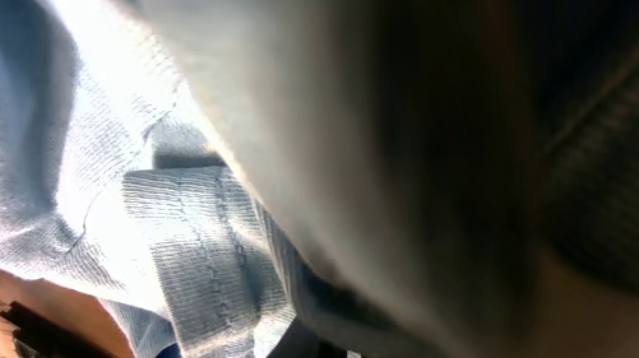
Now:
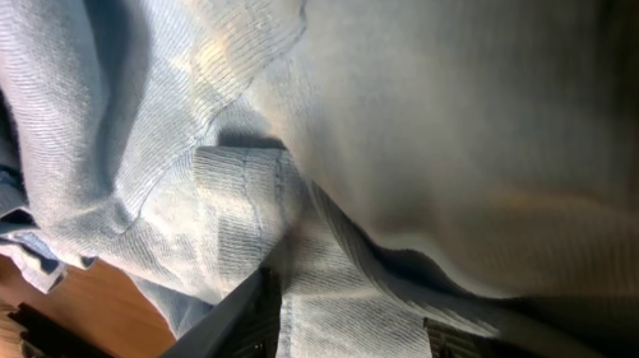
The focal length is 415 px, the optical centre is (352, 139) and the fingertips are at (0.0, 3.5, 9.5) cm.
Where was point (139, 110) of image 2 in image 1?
[69, 119]
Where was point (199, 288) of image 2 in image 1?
[156, 305]
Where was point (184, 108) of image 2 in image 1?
[117, 119]
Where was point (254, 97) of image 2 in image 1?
[187, 110]
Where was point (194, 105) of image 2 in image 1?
[127, 115]
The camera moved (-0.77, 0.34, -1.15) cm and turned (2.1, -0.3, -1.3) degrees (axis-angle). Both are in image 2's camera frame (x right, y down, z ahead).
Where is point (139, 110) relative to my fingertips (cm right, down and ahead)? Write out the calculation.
In image 1: (69, 119)
Lens distortion: small
Corrected for the turn = (69, 119) rotated by (-2.1, 0.3, 1.3) degrees = (73, 128)
Parallax in x = 73 - 139 = -66 px
Pixels from centre = 73 - 352 = -279 px
Depth = (focal length × move right - pixels from centre × move ahead) / parallax = (415 × (-0.77) - (-279) × (-1.15)) / (-66) = (-319.55 - 320.85) / (-66) = -640.4 / (-66) = 9.7 cm
Right of the camera = (x - centre x) × depth / focal length = (139 - 352) × 9.7 / 415 = -5.0 cm
Down from the camera = (y - centre y) × depth / focal length = (110 - 139) × 9.7 / 415 = -0.7 cm
Offset = (right, down, depth) - fingertips = (-5.0, -0.7, 9.7) - (0.0, 3.5, 9.5) = (-5.0, -4.2, 0.2) cm
Would the fingertips close on that exact spot? no
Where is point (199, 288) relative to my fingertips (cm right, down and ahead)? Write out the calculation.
In image 1: (156, 305)
Lens distortion: small
Corrected for the turn = (156, 305) rotated by (-2.1, 0.3, 1.3) degrees = (152, 318)
Parallax in x = 152 - 199 = -47 px
Pixels from centre = 152 - 352 = -200 px
Depth = (focal length × move right - pixels from centre × move ahead) / parallax = (415 × (-0.77) - (-200) × (-1.15)) / (-47) = (-319.55 - 230) / (-47) = -549.55 / (-47) = 11.7 cm
Right of the camera = (x - centre x) × depth / focal length = (199 - 352) × 11.7 / 415 = -4.3 cm
Down from the camera = (y - centre y) × depth / focal length = (288 - 139) × 11.7 / 415 = 4.2 cm
Offset = (right, down, depth) - fingertips = (-4.3, 4.2, 11.7) - (0.0, 3.5, 9.5) = (-4.3, 0.7, 2.2) cm
Would the fingertips close on that exact spot? no
